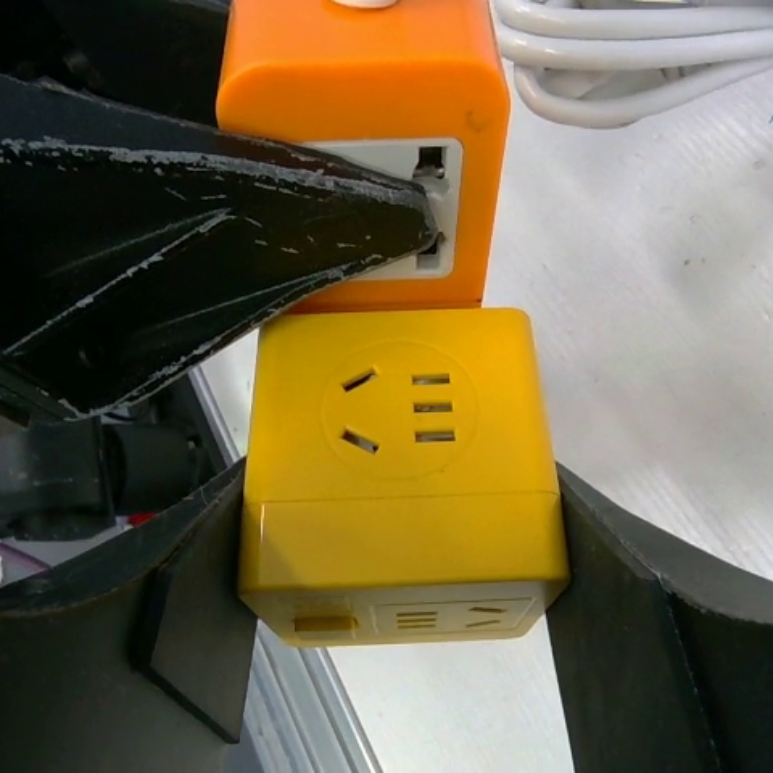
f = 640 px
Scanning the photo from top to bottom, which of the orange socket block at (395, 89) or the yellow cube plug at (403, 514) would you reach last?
The yellow cube plug
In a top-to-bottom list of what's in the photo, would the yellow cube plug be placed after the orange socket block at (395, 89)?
Yes
